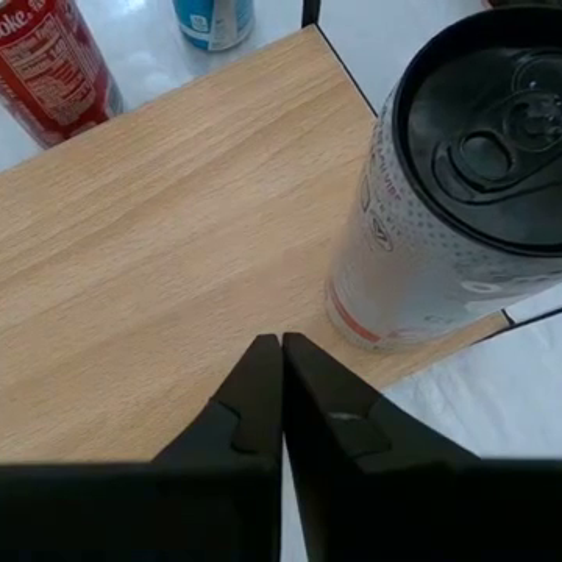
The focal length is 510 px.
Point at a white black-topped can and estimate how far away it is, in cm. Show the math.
Pixel: (481, 203)
Edges: (427, 44), (544, 289)
Size in pixels = sqrt((544 - 427)^2 + (289 - 44)^2) = 272 px
Actual size: about 5.9 cm
Distance = focal length * actual size / size in pixels = 510 * 5.9 / 272 = 11.1 cm
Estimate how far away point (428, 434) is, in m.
0.065
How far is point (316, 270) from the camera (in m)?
0.255
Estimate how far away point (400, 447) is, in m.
0.062
